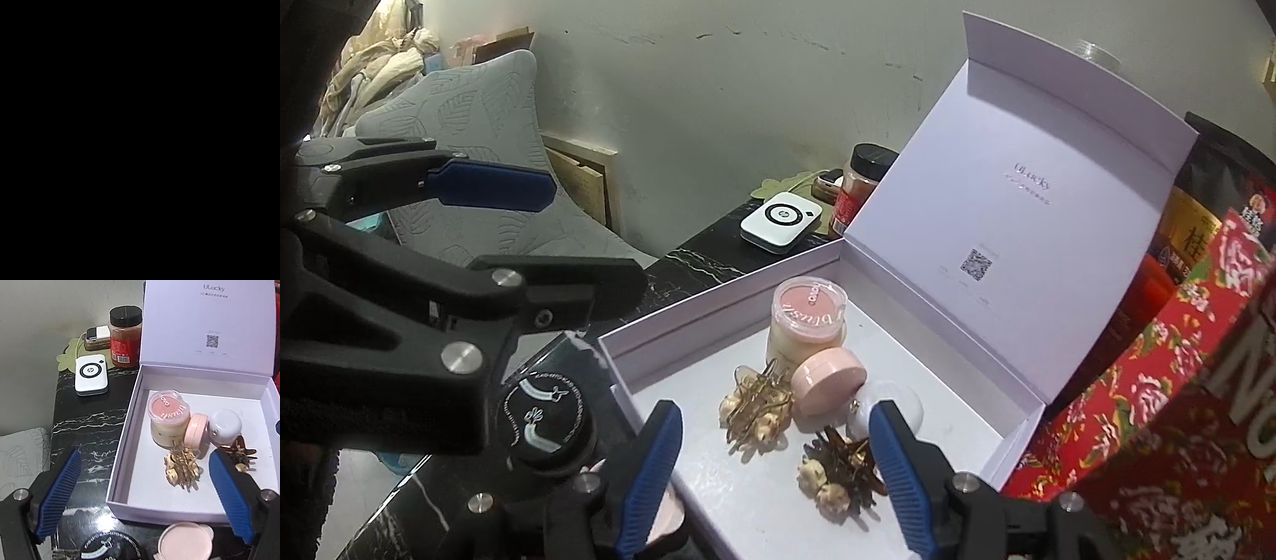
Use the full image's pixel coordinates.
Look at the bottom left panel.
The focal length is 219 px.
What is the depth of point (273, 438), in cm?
28.5
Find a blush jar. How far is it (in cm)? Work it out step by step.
Location: (169, 419)
Edge pixels: (165, 390), (174, 446)
Size in pixels = √((174 - 165)² + (446 - 390)²) = 57 px
Real size ≈ 7.4 cm
Distance = focal length · real size / size in pixels = 219 · 7.4 / 57 = 28.4 cm
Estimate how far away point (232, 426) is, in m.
0.279
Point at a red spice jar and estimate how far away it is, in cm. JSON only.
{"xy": [125, 336], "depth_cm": 37.8}
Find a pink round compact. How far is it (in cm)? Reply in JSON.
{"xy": [185, 546], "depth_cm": 18.8}
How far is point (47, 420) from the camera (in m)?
0.685
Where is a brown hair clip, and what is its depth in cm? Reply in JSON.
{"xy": [242, 457], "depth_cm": 24.8}
